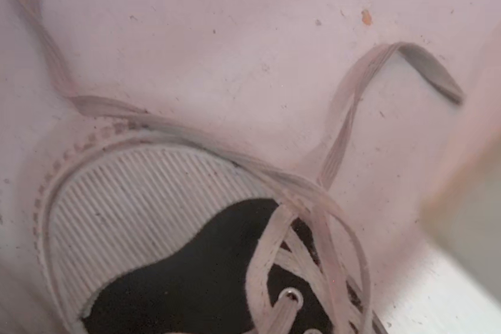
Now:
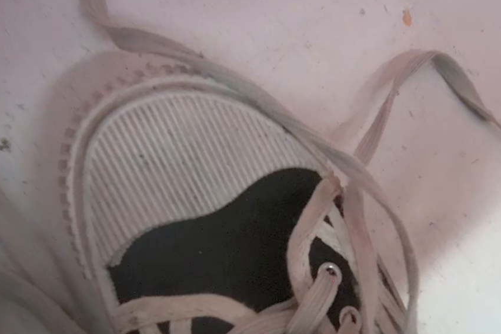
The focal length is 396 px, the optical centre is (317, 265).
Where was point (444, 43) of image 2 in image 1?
[409, 34]
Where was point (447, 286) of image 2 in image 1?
[441, 282]
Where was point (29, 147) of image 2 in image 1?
[17, 215]
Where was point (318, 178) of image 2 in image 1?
[274, 205]
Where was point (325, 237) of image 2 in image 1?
[284, 263]
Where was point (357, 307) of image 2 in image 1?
[321, 327]
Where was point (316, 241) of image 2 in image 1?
[275, 269]
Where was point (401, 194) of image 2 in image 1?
[380, 197]
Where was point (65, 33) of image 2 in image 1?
[36, 107]
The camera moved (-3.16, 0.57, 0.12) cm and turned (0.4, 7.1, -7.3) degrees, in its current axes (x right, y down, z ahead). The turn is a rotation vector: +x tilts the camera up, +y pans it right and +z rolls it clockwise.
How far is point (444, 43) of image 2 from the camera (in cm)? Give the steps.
In image 1: (409, 34)
Lens distortion: small, but non-square pixels can throw off triangulation
Depth ≈ 21.2 cm
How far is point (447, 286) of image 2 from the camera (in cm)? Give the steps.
In image 1: (441, 282)
Lens distortion: small
Without the rotation = (441, 282) rotated by (-0.4, -7.1, 7.3) degrees = (386, 296)
Shift in x = 386 − 447 = -61 px
Pixels from centre = 386 − 317 = 69 px
Depth = (focal length × move right − pixels from centre × move ahead) ÷ shift = (396 × (-3.16) − 69 × 0.12) ÷ (-61) = (-1251.36 − 8.28) ÷ (-61) = -1259.64 ÷ (-61) = 20.6 cm
